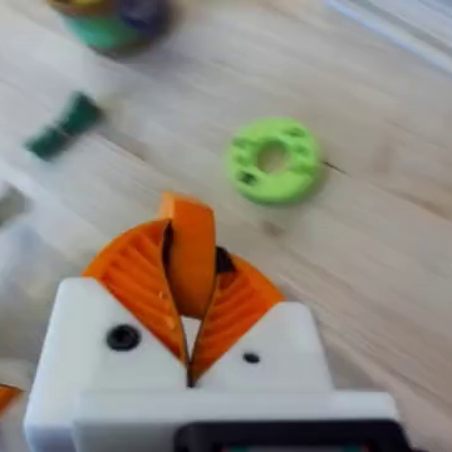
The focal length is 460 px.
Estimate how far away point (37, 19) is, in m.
0.656
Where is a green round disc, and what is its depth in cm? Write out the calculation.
Pixel: (273, 136)
Edges: (226, 161), (322, 161)
Apparent size = 322 - 226 = 96 px
Actual size: about 9.1 cm
Depth = focal length * actual size / apparent size = 460 * 9.1 / 96 = 43.6 cm
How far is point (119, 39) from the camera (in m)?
0.539
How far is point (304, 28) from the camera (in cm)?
50.8
